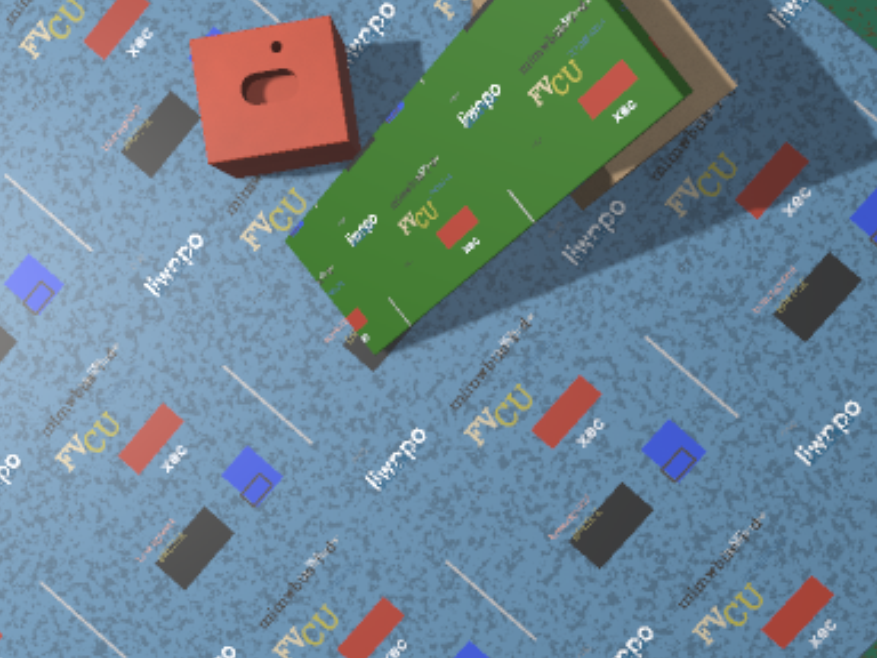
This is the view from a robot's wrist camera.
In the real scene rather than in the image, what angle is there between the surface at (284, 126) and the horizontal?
Around 0 deg

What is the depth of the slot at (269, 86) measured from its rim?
Around 0.013 meters

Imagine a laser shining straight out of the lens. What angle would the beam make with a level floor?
Around 87 deg

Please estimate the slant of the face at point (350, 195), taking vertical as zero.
Around 49 deg

